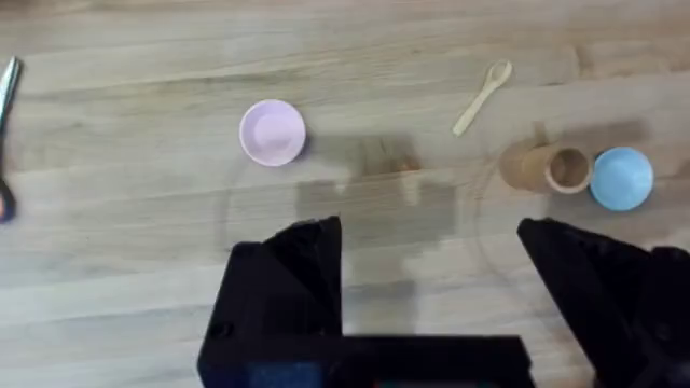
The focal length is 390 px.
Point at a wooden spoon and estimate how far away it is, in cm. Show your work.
Pixel: (482, 96)
Edges: (460, 135), (506, 60)
Size in pixels = sqrt((506 - 460)**2 + (135 - 60)**2) = 88 px
Real size ~ 10.8 cm
Depth = focal length * real size / size in pixels = 390 * 10.8 / 88 = 47.9 cm
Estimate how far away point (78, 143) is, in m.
0.472
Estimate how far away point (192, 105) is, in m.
0.475
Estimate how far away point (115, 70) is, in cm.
46.9
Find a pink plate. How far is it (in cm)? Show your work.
Pixel: (271, 133)
Edges: (239, 133), (306, 133)
Size in pixels = 306 - 239 = 67 px
Real size ~ 8.0 cm
Depth = focal length * real size / size in pixels = 390 * 8.0 / 67 = 46.6 cm
